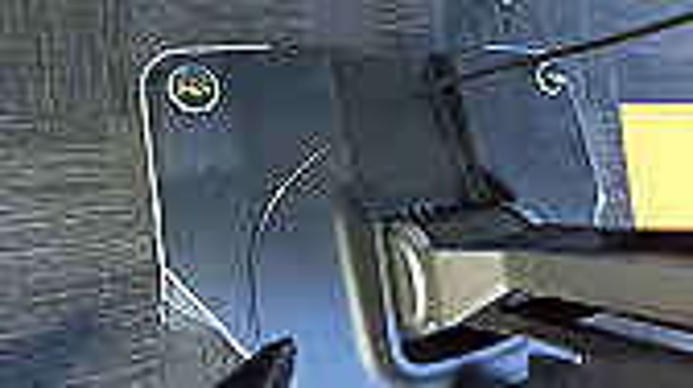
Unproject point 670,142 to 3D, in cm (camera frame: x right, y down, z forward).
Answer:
(98.7, -18.7, 110.4)

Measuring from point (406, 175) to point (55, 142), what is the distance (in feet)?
1.859

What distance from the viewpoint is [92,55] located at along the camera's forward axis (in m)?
0.625

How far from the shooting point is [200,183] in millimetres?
407

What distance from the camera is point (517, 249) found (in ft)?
0.926

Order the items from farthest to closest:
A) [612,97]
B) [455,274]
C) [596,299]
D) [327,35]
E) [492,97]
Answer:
[612,97]
[327,35]
[492,97]
[455,274]
[596,299]

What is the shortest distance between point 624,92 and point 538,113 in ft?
2.439

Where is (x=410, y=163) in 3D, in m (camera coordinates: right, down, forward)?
(0.097, -0.059, 0.524)

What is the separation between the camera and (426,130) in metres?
0.550

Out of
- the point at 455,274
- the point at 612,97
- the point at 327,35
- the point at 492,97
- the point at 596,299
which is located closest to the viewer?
the point at 596,299

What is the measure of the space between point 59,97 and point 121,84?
0.310ft

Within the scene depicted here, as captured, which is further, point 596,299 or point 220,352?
point 220,352

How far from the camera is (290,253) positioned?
0.439 m

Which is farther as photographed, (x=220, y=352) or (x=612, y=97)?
(x=612, y=97)

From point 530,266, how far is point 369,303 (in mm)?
193

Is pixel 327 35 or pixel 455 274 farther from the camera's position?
pixel 327 35

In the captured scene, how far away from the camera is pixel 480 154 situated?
0.535 m

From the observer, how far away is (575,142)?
1.976 feet

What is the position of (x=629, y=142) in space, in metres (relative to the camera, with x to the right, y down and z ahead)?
(0.842, -0.182, 1.078)

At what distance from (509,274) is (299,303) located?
0.804ft

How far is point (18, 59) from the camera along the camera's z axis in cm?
58.9

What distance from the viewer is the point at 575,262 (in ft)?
0.790

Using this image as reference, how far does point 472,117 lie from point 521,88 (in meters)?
0.114
